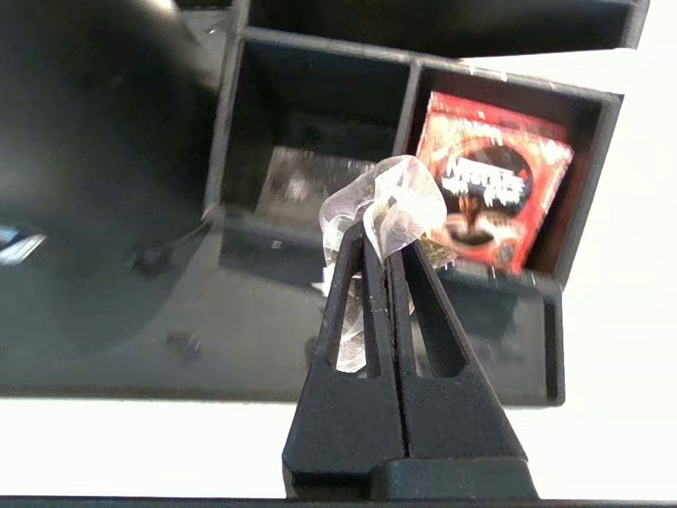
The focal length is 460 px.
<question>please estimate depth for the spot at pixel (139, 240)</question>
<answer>0.249m</answer>
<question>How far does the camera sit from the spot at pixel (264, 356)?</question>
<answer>0.266m</answer>
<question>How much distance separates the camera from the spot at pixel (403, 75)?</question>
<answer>0.200m</answer>
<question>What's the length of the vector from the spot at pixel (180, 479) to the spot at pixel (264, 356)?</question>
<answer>0.090m</answer>
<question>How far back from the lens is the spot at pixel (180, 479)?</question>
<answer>0.270m</answer>
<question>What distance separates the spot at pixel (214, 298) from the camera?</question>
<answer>0.269m</answer>
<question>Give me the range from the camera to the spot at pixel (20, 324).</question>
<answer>0.273m</answer>
